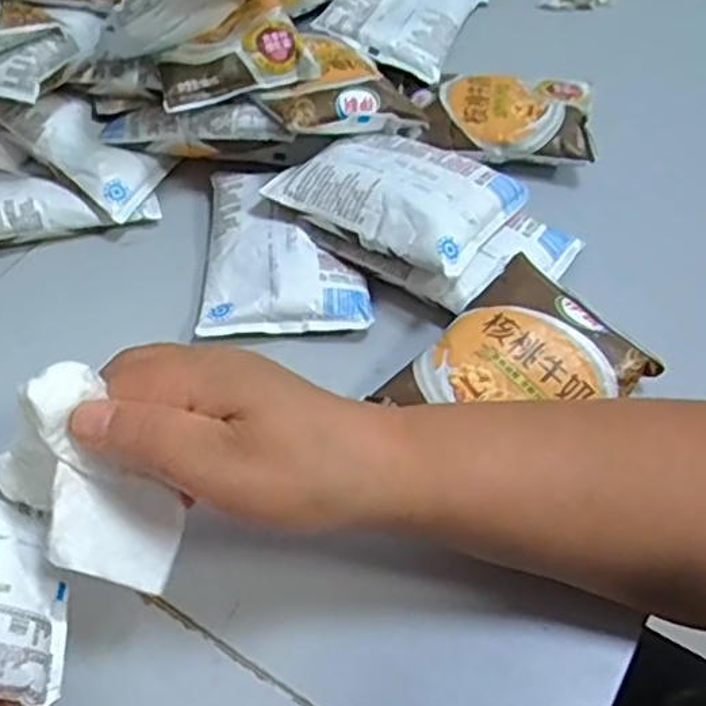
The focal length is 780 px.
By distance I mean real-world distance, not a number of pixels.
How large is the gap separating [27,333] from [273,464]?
0.258 meters

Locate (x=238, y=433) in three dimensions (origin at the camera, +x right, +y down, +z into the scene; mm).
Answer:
(-40, 28, 269)

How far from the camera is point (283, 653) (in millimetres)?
341

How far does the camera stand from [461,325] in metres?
0.409

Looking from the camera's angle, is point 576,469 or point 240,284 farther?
point 240,284

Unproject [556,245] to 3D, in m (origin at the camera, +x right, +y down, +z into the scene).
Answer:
(0.120, -0.064, 0.466)

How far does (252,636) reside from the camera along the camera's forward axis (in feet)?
1.131

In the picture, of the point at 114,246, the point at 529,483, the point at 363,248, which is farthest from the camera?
the point at 114,246

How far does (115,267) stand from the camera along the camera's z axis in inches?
18.99

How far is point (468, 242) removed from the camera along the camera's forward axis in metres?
0.426

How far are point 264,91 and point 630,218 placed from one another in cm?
101.4

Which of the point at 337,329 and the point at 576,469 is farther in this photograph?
the point at 337,329

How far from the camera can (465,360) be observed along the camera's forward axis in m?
0.396

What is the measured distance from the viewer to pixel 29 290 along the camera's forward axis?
47.2 cm

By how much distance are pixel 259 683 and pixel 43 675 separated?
0.091m

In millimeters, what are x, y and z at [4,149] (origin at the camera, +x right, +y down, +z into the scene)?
(-216, -127, 477)

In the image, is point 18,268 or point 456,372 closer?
point 456,372

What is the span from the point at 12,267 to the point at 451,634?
0.337 m

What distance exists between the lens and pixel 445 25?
566mm

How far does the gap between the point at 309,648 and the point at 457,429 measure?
0.123 m

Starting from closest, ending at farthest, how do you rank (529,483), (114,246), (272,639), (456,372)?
(529,483) < (272,639) < (456,372) < (114,246)

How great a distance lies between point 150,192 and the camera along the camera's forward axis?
19.52 inches

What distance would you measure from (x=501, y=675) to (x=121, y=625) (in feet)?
0.545
